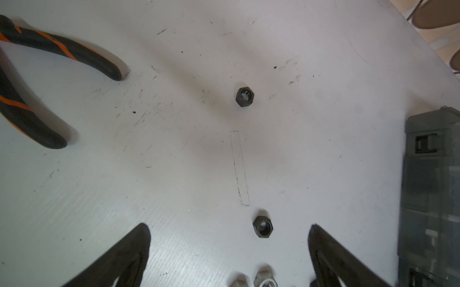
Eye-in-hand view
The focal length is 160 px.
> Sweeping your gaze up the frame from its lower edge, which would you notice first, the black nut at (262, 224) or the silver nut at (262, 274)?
the silver nut
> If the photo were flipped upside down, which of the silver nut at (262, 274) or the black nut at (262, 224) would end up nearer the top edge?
the silver nut
